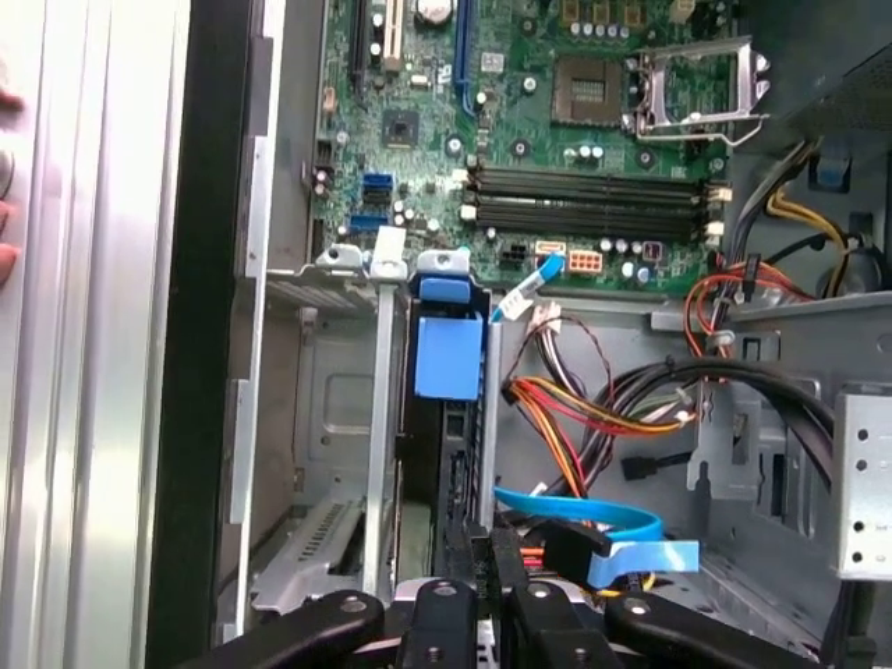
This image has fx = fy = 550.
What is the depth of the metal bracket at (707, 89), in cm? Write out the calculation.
Physical size ≈ 6.6 cm
Opposite edges: (643, 86), (765, 92)
Apparent size = √((765 - 643)² + (92 - 86)²) = 122 px
Distance from the camera = focal length × physical size / apparent size = 550 × 6.6 / 122 = 29.8 cm
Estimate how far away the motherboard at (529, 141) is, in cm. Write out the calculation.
Physical size ≈ 24.4 cm
Opposite edges: (318, 133), (727, 149)
Apparent size = √((727 - 318)² + (149 - 133)²) = 409 px
Distance from the camera = focal length × physical size / apparent size = 550 × 24.4 / 409 = 32.8 cm
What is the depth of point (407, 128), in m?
0.325
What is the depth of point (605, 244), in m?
0.316
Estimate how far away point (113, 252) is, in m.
0.338
